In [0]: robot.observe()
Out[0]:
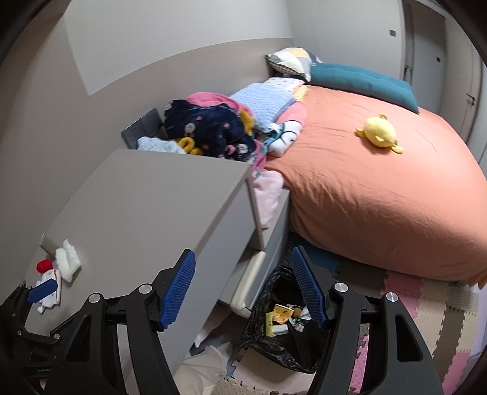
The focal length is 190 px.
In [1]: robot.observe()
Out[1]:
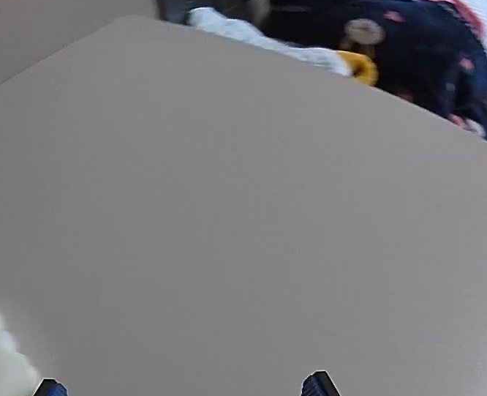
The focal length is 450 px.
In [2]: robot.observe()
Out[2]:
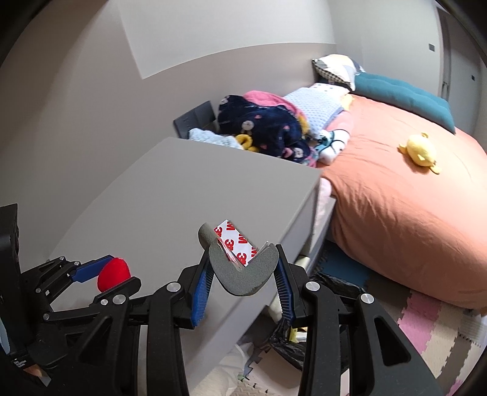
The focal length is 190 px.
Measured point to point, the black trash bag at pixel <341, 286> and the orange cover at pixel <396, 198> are 0.412m apart.
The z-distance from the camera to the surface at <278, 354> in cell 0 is 0.501m.
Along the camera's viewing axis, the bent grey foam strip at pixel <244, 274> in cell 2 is 0.094m out.
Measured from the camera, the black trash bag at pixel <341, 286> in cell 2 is 0.626m away.
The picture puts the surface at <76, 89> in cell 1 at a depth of 0.371m.
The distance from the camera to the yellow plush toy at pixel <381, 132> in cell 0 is 0.664m.
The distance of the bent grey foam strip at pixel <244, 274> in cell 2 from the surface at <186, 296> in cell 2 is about 0.032m.
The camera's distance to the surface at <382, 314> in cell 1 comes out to 0.203m.
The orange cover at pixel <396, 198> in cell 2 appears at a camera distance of 0.545m.
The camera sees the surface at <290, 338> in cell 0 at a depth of 0.632m.
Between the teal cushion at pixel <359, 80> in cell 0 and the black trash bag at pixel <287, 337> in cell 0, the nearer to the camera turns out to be the black trash bag.
